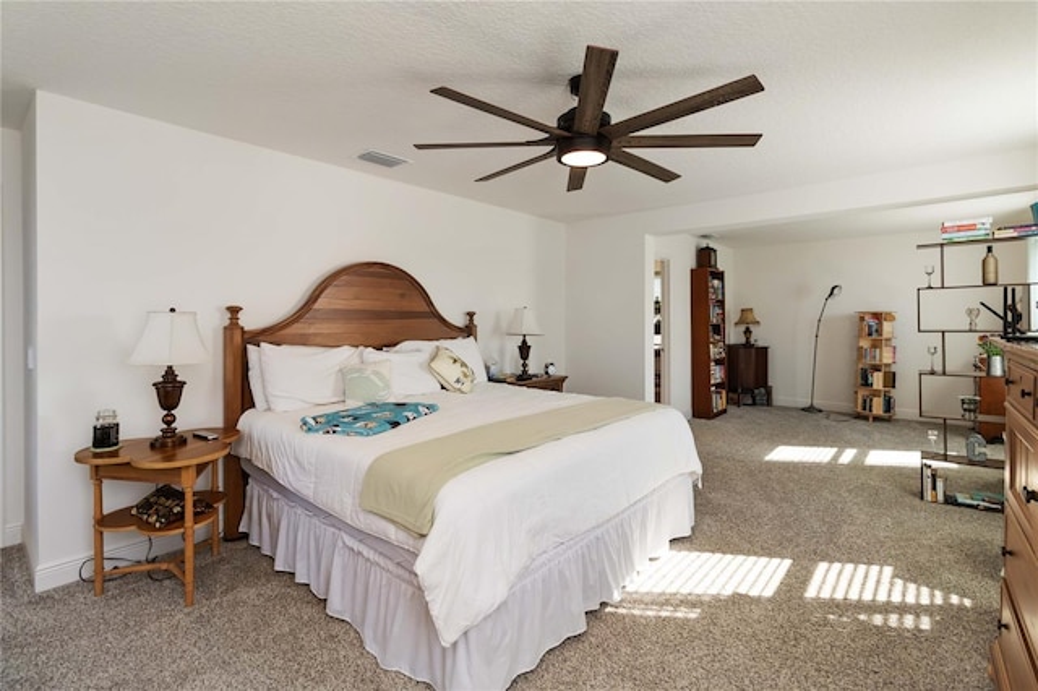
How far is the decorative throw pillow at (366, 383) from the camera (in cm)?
300.4
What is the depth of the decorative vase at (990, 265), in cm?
319.9
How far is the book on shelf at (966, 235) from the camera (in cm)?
323.4
